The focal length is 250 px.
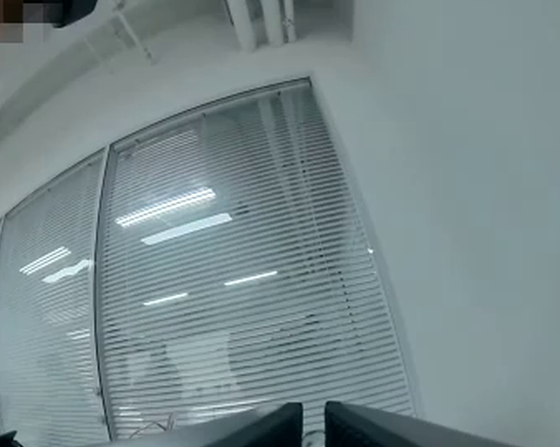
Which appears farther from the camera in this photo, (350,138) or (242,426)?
(350,138)

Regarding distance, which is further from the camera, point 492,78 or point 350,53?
point 350,53

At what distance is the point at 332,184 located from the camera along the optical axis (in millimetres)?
907

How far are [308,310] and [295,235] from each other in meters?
0.255

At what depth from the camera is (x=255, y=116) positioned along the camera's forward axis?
3.832 ft

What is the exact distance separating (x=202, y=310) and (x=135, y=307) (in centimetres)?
30.0

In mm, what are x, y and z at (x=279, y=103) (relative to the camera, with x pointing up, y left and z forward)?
(574, 11, 1183)

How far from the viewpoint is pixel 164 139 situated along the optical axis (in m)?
1.239

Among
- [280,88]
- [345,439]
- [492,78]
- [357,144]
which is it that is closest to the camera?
[345,439]

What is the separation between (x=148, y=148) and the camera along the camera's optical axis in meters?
1.246

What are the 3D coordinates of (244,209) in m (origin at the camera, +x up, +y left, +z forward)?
(0.053, 0.131, 0.933)

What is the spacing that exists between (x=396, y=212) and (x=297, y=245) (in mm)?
342

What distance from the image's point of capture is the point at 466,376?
0.491 metres

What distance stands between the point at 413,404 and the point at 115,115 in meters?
2.042

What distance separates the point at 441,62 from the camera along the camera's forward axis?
589 mm

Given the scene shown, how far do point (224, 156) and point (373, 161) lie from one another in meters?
0.610

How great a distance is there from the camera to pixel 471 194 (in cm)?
56.9

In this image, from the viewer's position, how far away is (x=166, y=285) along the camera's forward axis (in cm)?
86.0

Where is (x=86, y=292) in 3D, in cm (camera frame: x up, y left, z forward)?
(-26.1, 85.6, 94.4)

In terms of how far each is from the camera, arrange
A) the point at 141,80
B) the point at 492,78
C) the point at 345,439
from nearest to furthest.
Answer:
1. the point at 345,439
2. the point at 492,78
3. the point at 141,80

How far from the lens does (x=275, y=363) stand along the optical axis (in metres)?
0.661

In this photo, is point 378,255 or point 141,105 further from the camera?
point 141,105

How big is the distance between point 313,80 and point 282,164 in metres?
0.499
